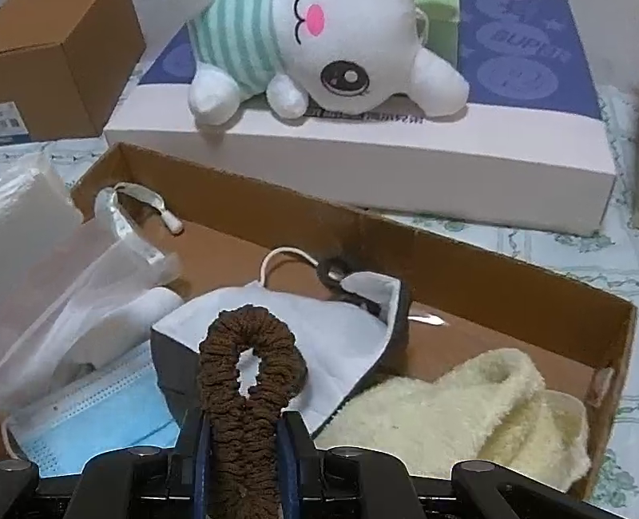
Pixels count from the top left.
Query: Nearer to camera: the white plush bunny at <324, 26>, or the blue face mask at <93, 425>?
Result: The blue face mask
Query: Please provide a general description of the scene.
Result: A black gripper holds a brown, ruffled fabric loop above an open cardboard box containing face masks, a pale yellow cloth and a translucent bag. Behind it, a white plush toy lies on a blue and white box, and another cardboard box stands nearby. The surface beneath them has a light patterned covering.
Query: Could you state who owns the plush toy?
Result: The photo does not show who owns the plush toy.
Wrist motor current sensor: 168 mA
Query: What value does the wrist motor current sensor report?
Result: The wrist motor current sensor reports 168 mA.
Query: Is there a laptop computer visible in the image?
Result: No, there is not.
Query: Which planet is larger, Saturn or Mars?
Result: Saturn is larger.
